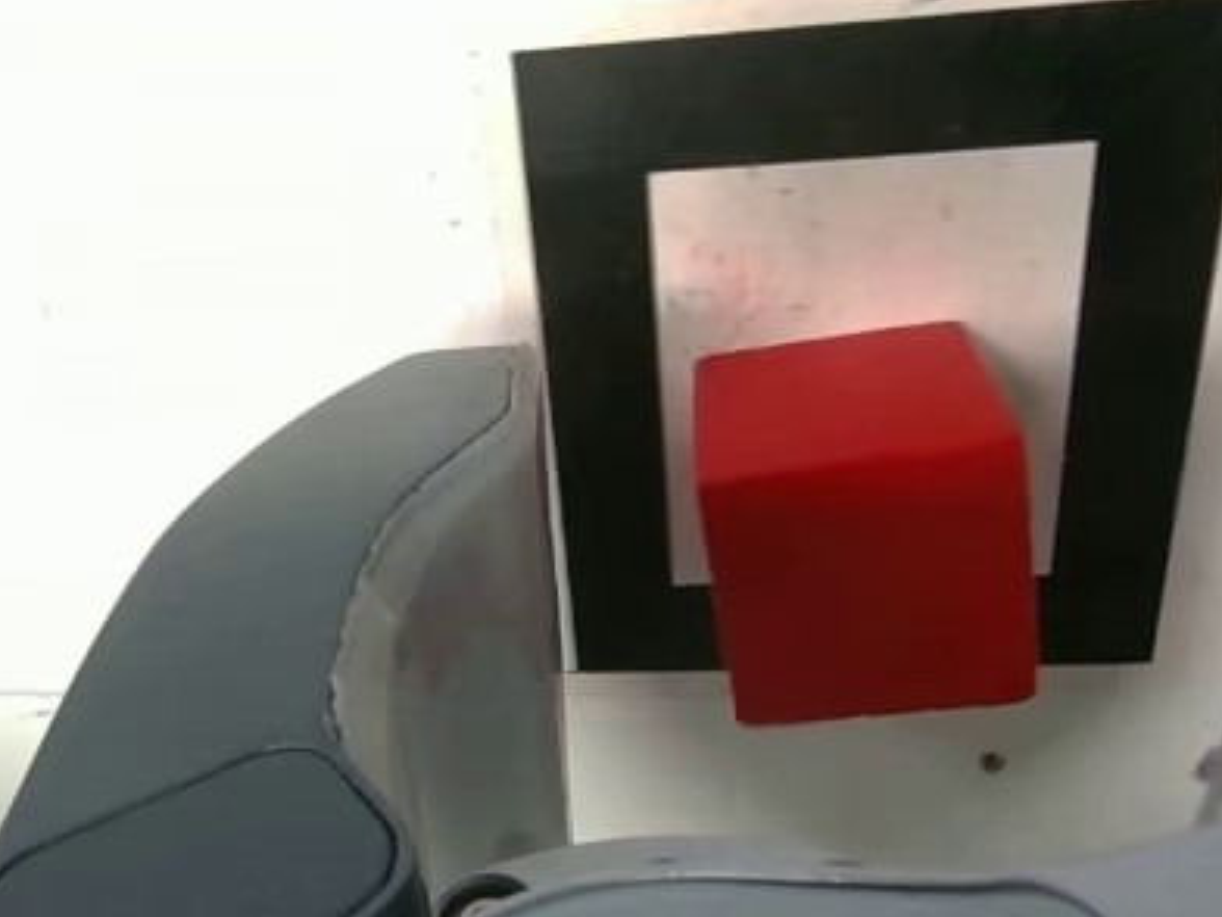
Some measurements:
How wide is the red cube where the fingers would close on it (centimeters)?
3.9
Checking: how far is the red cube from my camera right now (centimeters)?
14.9
